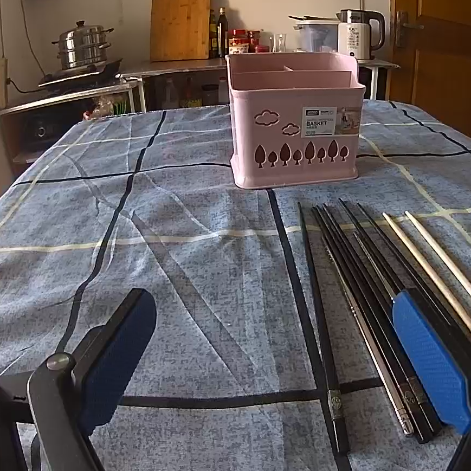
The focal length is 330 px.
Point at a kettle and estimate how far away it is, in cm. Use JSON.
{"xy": [353, 32], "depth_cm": 126.8}
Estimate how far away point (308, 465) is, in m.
0.124
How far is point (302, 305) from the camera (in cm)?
22.3
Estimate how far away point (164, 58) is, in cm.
154.5
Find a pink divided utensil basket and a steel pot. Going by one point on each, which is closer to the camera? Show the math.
Pink divided utensil basket: at (296, 105), depth ≈ 34.1 cm
Steel pot: at (82, 46), depth ≈ 121.1 cm
Compare the depths: 34.1 < 121.1
Answer: pink divided utensil basket
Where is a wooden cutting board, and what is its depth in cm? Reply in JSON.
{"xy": [181, 2], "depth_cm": 144.0}
